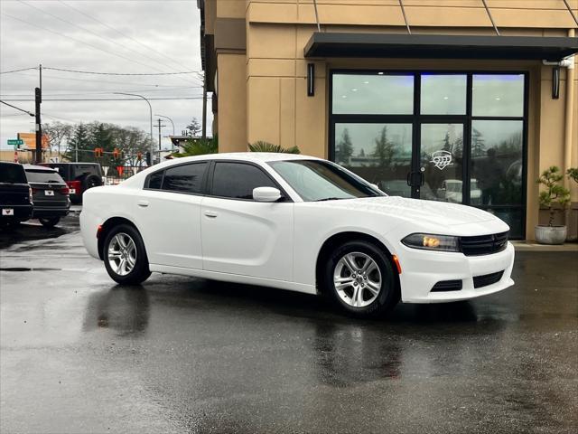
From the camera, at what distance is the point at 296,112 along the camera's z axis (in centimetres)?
1373

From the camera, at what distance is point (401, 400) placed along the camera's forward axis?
4297mm

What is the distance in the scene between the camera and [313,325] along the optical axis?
6.39 meters

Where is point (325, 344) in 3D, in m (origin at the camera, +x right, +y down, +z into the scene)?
(0.30, 1.05, 5.71)

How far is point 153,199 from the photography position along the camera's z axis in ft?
26.6

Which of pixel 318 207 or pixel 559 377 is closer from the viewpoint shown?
pixel 559 377

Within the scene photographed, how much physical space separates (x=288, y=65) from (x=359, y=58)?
1414mm

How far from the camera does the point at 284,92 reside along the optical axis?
13.7m

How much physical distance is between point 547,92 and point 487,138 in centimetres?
145

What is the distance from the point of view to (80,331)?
244 inches

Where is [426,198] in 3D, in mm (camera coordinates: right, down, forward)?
(2783, -374, 13992)

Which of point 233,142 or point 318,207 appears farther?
point 233,142

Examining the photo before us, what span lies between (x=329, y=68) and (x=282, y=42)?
1071 mm

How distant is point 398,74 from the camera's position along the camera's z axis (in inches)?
551

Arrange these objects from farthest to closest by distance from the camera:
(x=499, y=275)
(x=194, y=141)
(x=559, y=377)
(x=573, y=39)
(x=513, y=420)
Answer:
1. (x=194, y=141)
2. (x=573, y=39)
3. (x=499, y=275)
4. (x=559, y=377)
5. (x=513, y=420)

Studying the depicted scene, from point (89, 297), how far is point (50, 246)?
633cm

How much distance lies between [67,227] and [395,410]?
16240 mm

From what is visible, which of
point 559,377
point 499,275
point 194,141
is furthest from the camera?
point 194,141

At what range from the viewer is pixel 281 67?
1370 cm

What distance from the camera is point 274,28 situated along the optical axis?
13648mm

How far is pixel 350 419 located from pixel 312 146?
10.1 metres

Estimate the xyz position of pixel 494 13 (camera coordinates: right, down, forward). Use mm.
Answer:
(4055, -4019, 13664)

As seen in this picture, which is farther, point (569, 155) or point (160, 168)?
point (569, 155)
